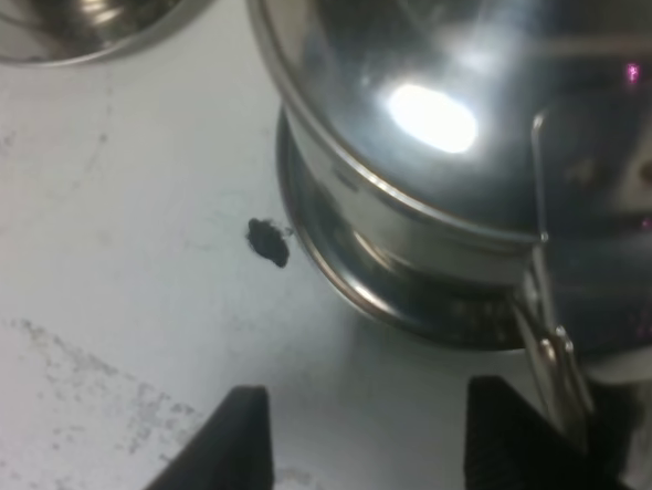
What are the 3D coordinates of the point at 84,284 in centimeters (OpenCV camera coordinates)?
(-5.9, 1.0, 16.8)

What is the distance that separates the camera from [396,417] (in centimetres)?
15.5

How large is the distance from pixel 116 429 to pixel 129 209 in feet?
0.174

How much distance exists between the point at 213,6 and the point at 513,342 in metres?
0.111

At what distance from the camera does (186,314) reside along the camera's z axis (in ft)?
0.538

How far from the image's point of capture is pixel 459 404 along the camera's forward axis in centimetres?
15.4

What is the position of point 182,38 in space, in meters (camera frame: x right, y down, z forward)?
(-0.037, -0.053, 0.174)

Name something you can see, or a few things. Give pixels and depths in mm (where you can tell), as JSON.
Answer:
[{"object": "teapot", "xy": [447, 121]}, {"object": "saucer", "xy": [347, 275], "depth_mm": 160}]

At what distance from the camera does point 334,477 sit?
6.09 inches

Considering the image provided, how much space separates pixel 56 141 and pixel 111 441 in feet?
0.250

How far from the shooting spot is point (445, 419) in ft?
0.506

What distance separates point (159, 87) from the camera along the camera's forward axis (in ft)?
0.568

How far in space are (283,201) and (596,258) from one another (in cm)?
9.9

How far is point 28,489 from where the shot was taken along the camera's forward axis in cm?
16.3

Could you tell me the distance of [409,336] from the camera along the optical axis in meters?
0.157
